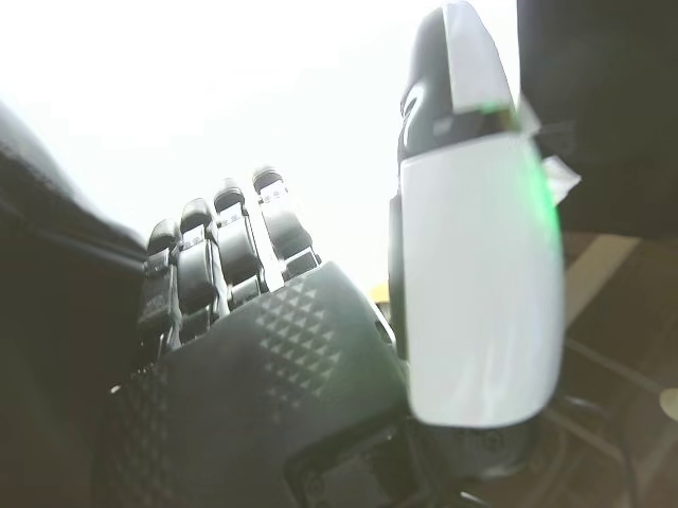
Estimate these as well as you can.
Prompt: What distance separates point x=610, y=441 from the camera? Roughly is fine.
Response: approximately 5 feet

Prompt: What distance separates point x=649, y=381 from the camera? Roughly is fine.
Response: approximately 5 feet

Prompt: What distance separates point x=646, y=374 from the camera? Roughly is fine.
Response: approximately 5 feet

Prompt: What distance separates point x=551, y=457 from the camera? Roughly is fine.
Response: approximately 6 feet

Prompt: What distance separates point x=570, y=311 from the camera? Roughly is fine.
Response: approximately 6 feet

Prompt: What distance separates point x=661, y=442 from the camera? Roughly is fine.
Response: approximately 5 feet

